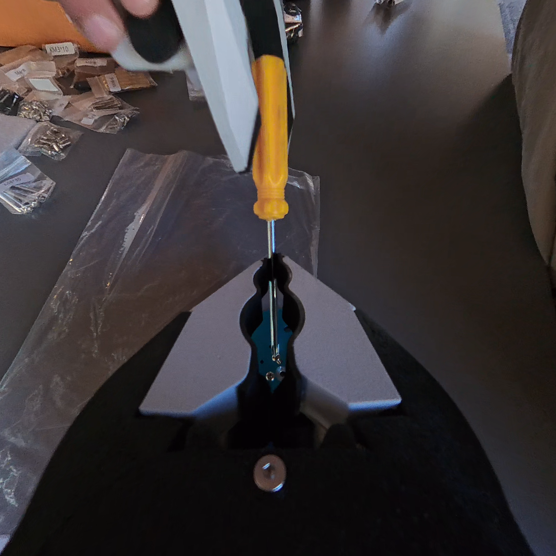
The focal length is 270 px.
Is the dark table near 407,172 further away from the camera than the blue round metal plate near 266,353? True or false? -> true
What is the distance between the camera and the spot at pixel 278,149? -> 12.4 cm
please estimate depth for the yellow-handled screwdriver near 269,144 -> 12.2 cm
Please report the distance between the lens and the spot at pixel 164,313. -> 17.2 cm
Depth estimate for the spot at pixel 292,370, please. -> 7.6 cm
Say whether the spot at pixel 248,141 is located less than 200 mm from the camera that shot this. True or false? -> true
